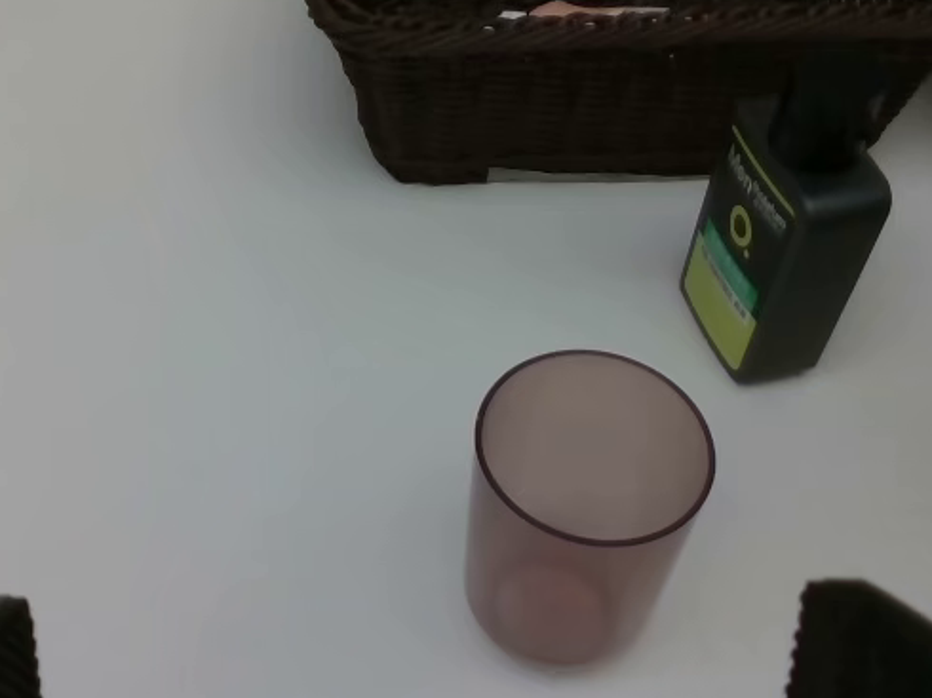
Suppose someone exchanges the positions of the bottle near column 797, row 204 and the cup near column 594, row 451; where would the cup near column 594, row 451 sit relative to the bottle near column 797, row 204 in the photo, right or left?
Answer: right
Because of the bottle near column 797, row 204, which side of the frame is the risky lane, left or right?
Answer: right
